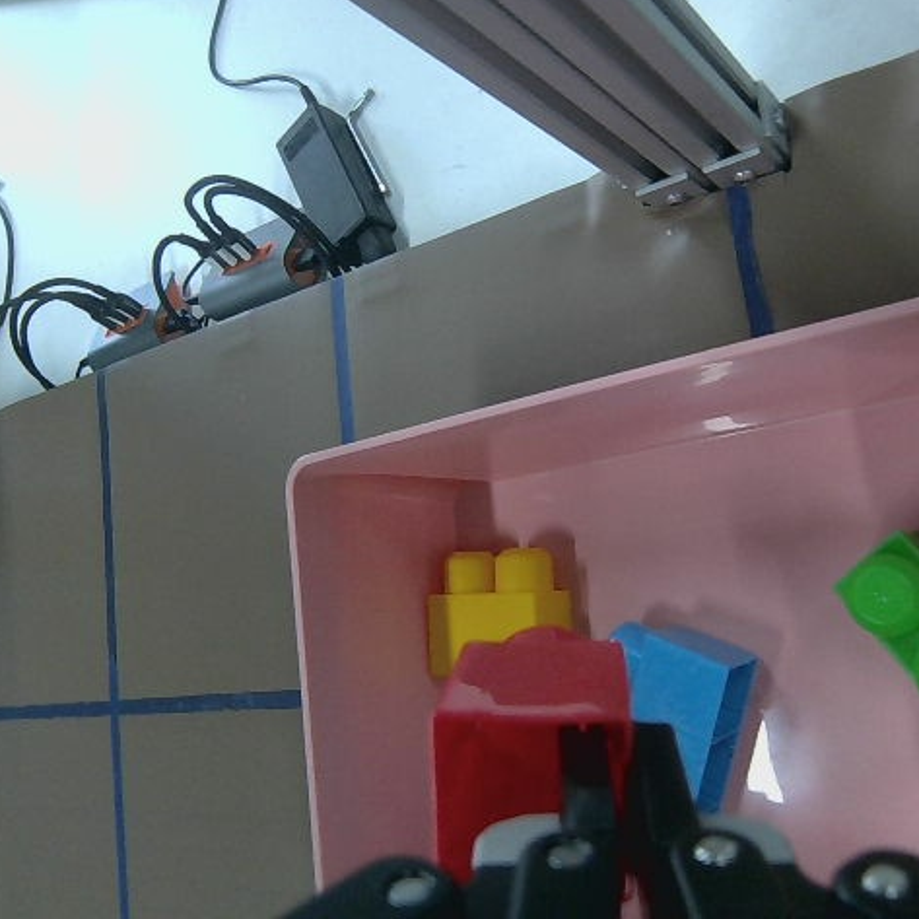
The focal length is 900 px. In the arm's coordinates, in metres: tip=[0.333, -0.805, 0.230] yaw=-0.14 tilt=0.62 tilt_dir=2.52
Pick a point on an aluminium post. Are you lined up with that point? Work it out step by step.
Aluminium post: pixel (566, 74)
Where the gripper would land if it went straight down: (617, 780)
Error right in the image ~ -0.059 m
Error up in the image ~ 0.204 m
Image right, in the arm's axes = (cos(yaw), sin(yaw)) = (cos(-0.14), sin(-0.14)) = (0.990, -0.140)
Image up, in the arm's axes = (-sin(yaw), cos(yaw)) = (0.140, 0.990)
Move = error right * image right + error up * image up = -0.059 * (0.990, -0.140) + 0.204 * (0.140, 0.990) = (-0.030, 0.210) m
Goal = tip + move = (0.333, -0.805) + (-0.030, 0.210) = (0.303, -0.595) m
Length of the move = sqrt((-0.030)**2 + 0.210**2) = 0.212 m
Lined up (within 0.02 m)? 0.212 >= 0.02, so no
